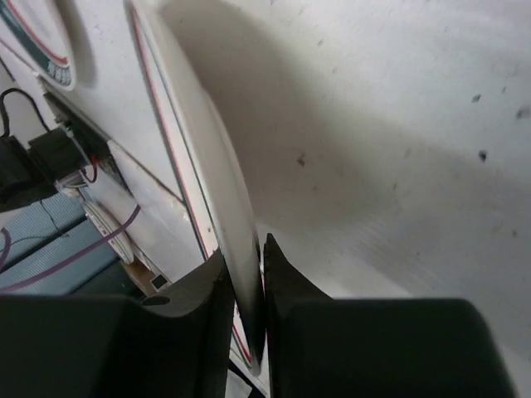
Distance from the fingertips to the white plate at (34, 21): three hundred twenty-two millimetres.
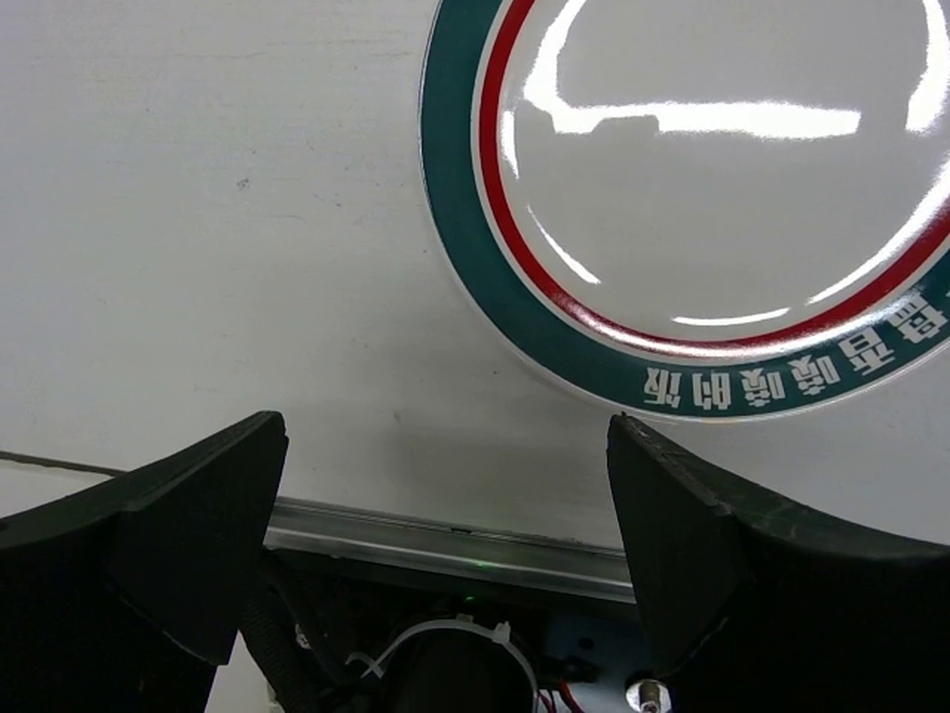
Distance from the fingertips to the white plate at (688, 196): one hundred five millimetres.
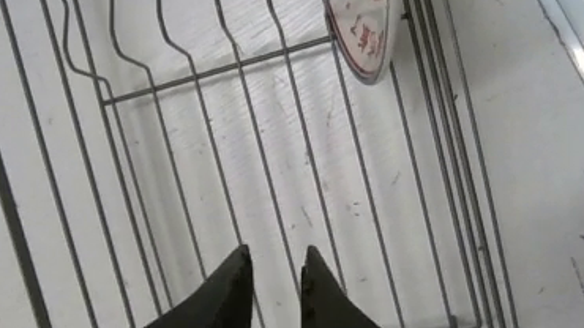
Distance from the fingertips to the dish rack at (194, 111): two hundred ninety millimetres.
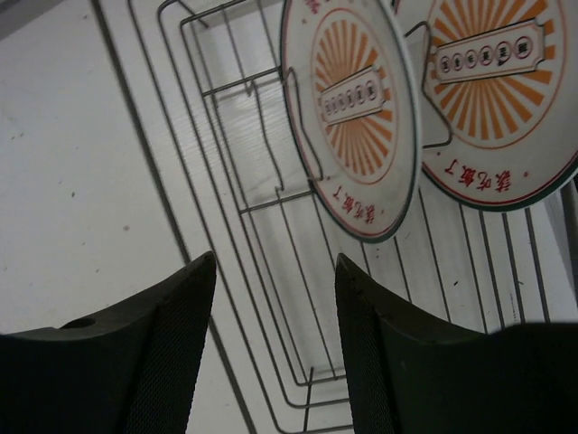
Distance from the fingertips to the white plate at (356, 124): one hundred twenty-eight millimetres.
